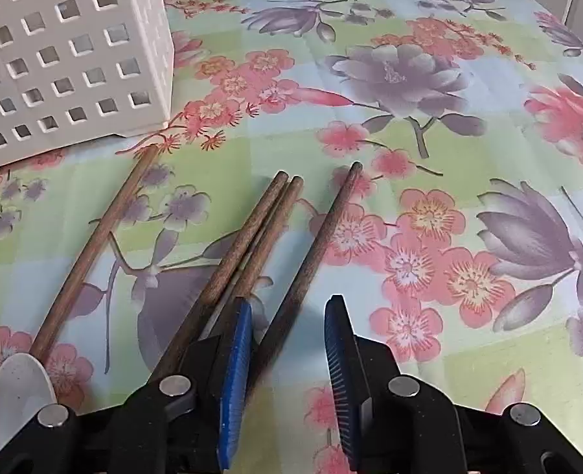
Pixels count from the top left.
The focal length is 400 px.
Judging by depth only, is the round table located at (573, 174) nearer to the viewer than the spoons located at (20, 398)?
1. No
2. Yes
1. No

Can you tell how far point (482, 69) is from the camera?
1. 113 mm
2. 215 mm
2. 215 mm

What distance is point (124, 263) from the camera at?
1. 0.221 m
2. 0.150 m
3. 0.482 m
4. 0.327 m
2. 0.150 m

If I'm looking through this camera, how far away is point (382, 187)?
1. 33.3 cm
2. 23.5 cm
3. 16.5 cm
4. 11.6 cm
3. 16.5 cm

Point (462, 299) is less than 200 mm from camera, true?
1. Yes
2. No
1. Yes

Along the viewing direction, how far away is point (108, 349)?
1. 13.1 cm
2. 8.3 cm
1. 13.1 cm

